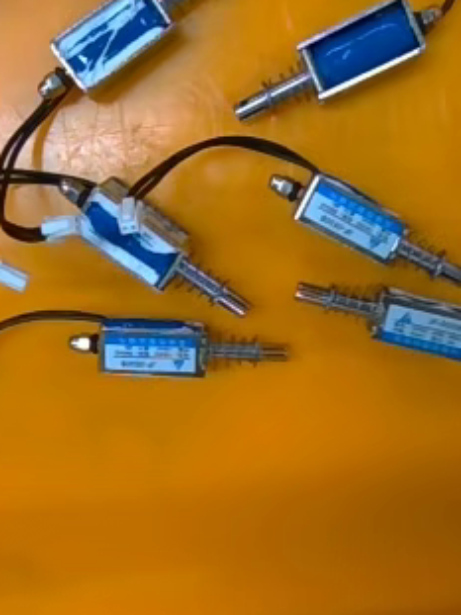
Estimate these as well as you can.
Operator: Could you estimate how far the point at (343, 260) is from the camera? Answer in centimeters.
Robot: 22.6
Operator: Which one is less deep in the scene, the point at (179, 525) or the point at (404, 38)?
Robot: point at (404, 38)
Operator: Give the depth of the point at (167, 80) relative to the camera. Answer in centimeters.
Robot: 22.2
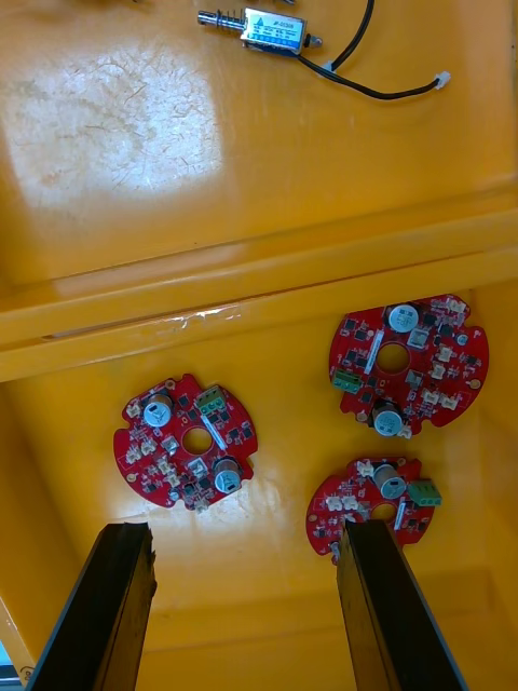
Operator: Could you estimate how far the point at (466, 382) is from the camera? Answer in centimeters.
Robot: 25.1
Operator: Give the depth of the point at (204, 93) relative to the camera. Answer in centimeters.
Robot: 22.3
